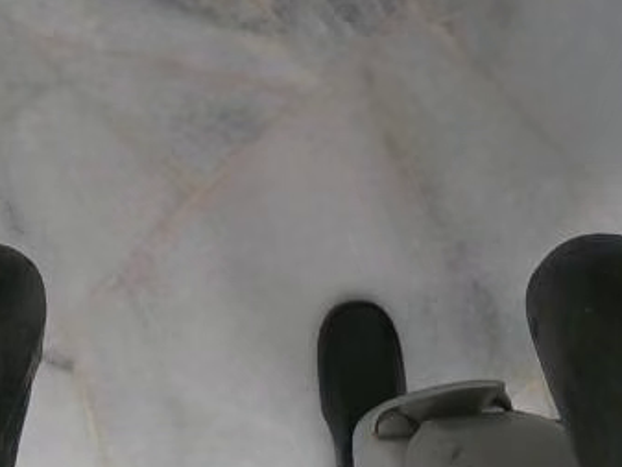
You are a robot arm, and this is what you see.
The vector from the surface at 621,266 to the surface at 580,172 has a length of 0.56 metres.
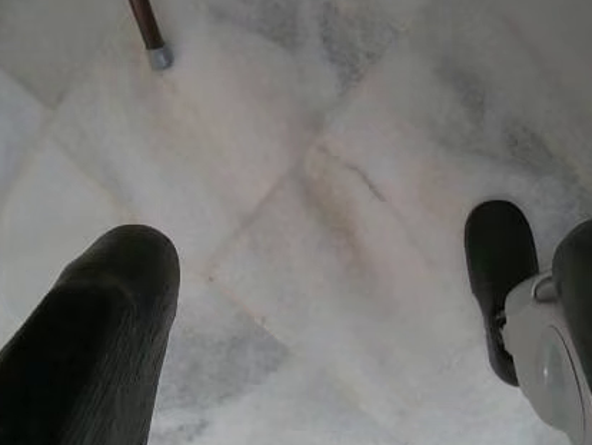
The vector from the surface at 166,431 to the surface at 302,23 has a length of 0.48 metres.
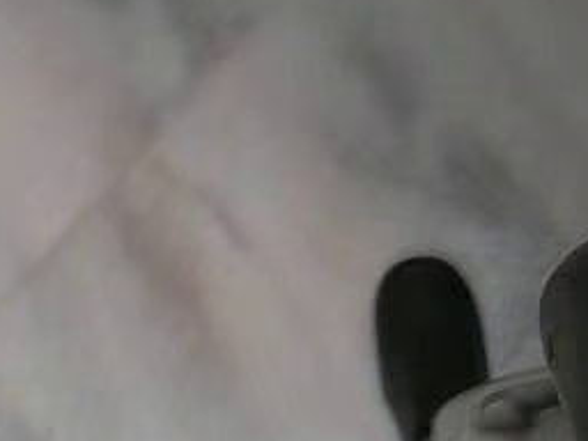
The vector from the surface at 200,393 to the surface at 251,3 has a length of 0.26 metres.
